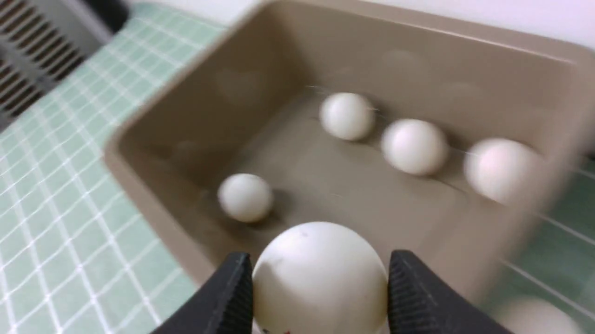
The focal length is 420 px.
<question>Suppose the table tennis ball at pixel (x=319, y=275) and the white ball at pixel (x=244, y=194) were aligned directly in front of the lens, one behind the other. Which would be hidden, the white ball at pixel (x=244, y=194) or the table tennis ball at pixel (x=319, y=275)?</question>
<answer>the white ball</answer>
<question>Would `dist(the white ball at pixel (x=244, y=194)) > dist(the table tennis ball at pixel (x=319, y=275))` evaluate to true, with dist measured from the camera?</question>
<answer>yes</answer>
